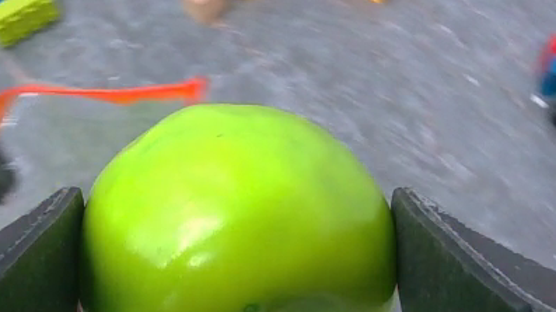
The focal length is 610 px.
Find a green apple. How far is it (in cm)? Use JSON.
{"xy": [240, 232], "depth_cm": 11.4}
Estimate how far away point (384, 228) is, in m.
0.135
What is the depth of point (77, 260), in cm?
13.0
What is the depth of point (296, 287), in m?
0.117
